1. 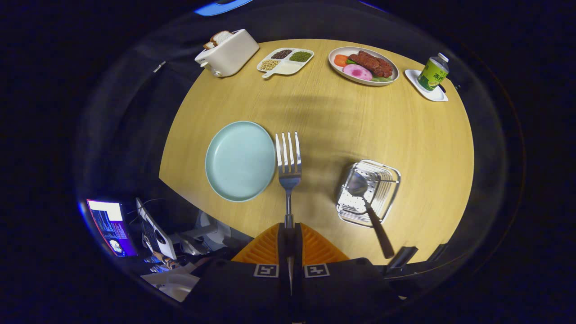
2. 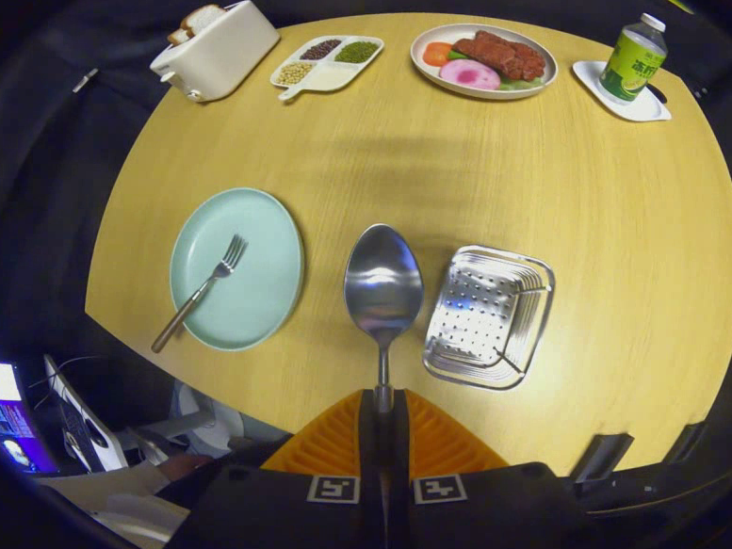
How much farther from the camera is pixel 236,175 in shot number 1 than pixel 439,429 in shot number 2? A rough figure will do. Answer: 25 cm.
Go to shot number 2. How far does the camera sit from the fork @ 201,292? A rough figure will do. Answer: Approximately 35 cm.
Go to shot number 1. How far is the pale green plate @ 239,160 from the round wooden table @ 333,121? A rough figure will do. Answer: Approximately 24 cm.
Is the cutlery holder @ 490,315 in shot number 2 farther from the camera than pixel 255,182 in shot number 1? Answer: No.
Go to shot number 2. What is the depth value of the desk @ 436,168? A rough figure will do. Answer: Approximately 31 cm.
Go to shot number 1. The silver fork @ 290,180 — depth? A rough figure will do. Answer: Approximately 15 cm.
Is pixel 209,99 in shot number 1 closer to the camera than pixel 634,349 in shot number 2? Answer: No.
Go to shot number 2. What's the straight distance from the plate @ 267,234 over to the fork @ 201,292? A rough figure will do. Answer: Approximately 12 cm.
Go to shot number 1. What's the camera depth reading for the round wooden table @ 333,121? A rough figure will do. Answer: Approximately 30 cm.
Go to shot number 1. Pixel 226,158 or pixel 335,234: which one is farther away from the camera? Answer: Pixel 226,158.
